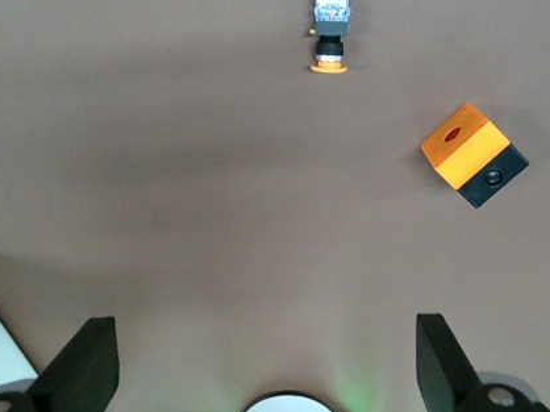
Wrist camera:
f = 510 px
With x increasing toward the image's left edge, which of the orange square block at (473,152) or the yellow-capped button at (330,30) has the smaller x?
A. the orange square block B. the yellow-capped button
A. the orange square block
Which way should the gripper drift, right or left, to bump into the orange square block at (473,152)?
A. left B. right
B. right
Would a small move of the gripper to the camera's left take it farther from the yellow-capped button at (330,30)?
A. yes B. no
A. yes
